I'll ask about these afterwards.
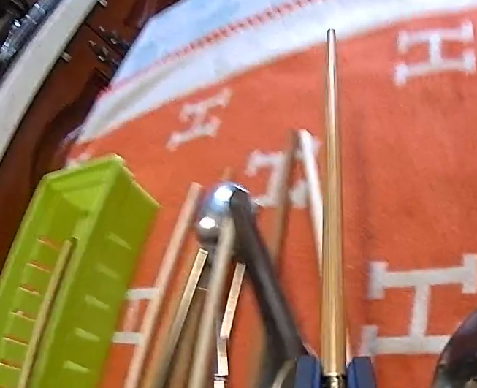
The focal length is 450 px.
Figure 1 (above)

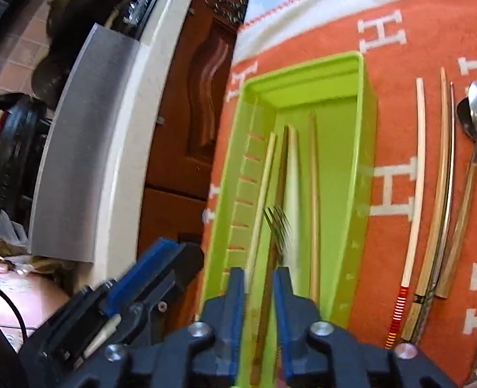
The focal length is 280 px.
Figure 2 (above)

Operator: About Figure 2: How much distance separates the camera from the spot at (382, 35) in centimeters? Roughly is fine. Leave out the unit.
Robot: 19
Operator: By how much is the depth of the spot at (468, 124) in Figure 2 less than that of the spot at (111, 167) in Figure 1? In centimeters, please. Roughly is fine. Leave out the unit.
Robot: 16
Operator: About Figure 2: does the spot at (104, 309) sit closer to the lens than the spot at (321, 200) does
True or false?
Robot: true
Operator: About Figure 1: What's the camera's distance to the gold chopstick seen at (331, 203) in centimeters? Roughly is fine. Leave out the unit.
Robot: 15
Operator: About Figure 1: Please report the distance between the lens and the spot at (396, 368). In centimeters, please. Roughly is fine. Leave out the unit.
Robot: 15
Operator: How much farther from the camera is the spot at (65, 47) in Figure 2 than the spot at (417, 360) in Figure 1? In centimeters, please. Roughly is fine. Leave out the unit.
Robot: 36
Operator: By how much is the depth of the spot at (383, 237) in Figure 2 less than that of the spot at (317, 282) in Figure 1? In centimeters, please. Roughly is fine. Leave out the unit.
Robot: 3
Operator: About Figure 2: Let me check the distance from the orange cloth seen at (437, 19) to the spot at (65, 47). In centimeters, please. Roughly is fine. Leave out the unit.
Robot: 72
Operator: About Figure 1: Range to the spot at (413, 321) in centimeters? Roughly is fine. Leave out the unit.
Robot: 16
